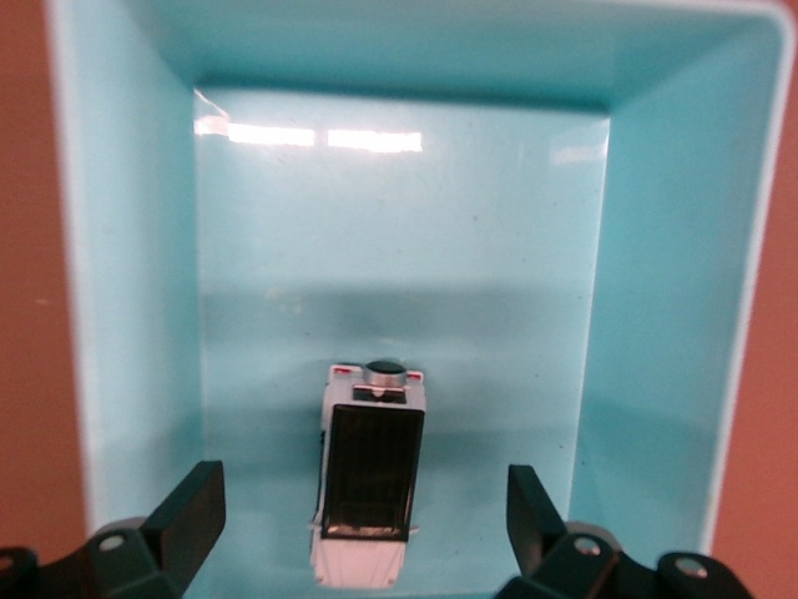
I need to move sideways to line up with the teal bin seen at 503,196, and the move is 6.7 cm to the right.
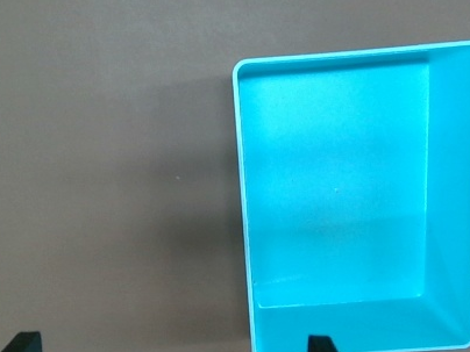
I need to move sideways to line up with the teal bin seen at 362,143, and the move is 19.6 cm to the right.
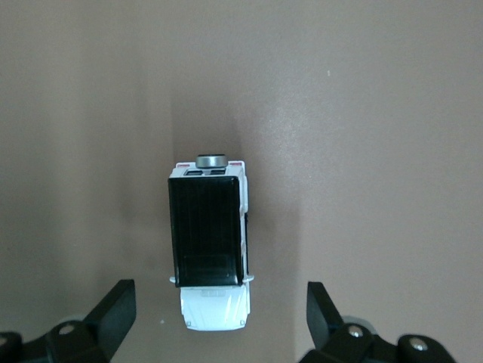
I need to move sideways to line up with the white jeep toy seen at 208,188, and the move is 1.0 cm to the left.
